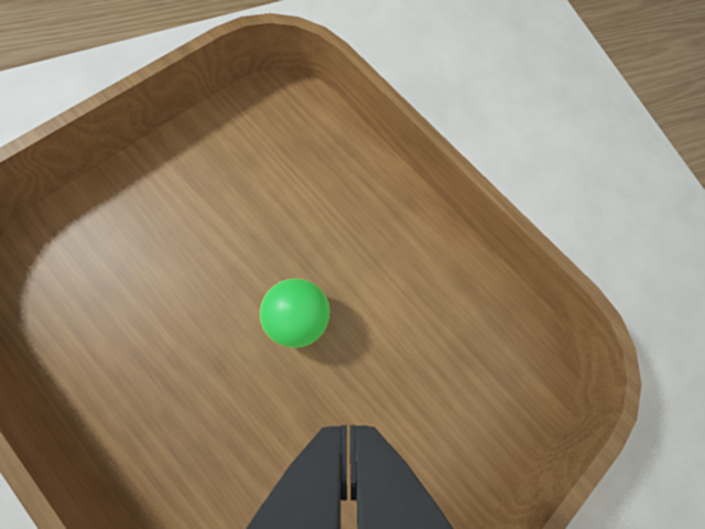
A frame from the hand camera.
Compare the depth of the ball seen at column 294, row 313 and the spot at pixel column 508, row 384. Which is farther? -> Farther: the spot at pixel column 508, row 384
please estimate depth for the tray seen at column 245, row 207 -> The camera is 22.2 centimeters from the tray seen at column 245, row 207.
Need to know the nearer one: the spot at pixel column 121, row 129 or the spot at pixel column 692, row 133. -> Pretty sure it's the spot at pixel column 121, row 129.
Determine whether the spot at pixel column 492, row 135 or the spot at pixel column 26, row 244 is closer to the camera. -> Should be the spot at pixel column 26, row 244.
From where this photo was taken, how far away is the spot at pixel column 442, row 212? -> I'd say 23.4 centimeters.
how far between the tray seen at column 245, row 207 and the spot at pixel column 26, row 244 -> roughly 12.3 centimeters
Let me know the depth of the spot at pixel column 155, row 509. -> It's roughly 17.6 centimeters from the lens.
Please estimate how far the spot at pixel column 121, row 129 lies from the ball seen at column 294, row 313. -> Somewhere around 15.7 centimeters.
